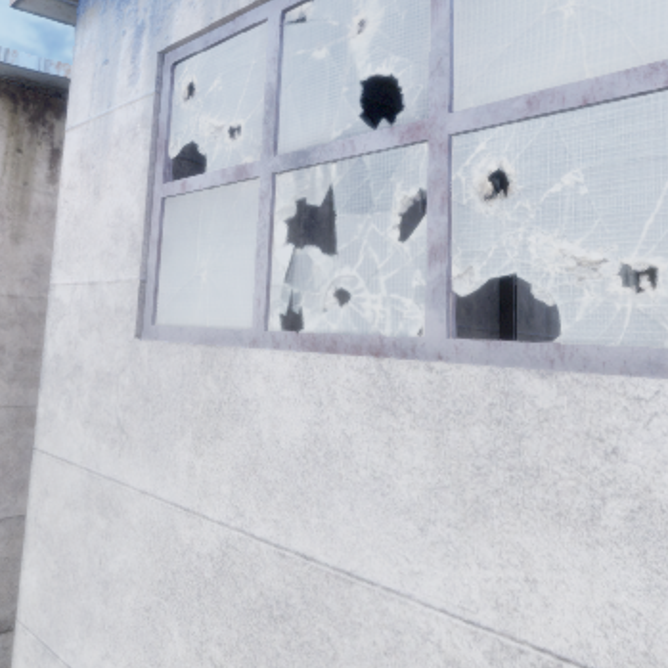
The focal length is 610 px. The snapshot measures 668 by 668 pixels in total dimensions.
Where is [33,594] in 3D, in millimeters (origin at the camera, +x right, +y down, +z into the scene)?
(-2368, 2008, 4802)

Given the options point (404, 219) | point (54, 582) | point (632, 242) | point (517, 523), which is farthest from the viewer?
point (632, 242)

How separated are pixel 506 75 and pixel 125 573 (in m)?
7.26

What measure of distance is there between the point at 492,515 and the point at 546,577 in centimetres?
25

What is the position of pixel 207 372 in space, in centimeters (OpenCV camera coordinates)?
(-76, 21, 361)

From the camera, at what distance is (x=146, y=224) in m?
4.13

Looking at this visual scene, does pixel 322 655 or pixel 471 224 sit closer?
pixel 322 655

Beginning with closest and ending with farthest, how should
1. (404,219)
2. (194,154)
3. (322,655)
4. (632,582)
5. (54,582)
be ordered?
1. (632,582)
2. (322,655)
3. (54,582)
4. (194,154)
5. (404,219)

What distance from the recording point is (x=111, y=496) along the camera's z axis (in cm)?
418

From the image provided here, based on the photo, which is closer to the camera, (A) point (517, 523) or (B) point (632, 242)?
(A) point (517, 523)

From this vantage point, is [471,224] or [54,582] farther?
[471,224]

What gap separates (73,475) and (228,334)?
1.93m

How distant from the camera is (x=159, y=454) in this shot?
3862mm

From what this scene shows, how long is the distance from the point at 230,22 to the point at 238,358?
2.18m

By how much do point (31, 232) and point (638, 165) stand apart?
10.9 meters

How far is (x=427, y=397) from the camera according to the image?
2708mm

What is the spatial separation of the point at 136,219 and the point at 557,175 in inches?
428

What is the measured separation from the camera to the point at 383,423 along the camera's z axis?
9.32 ft

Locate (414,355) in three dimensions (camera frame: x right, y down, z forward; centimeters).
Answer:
(33, 7, 282)

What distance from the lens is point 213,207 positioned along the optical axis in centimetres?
612

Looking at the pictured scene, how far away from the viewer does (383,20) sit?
6028 mm

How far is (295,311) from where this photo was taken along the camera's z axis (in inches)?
282

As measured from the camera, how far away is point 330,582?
9.84ft
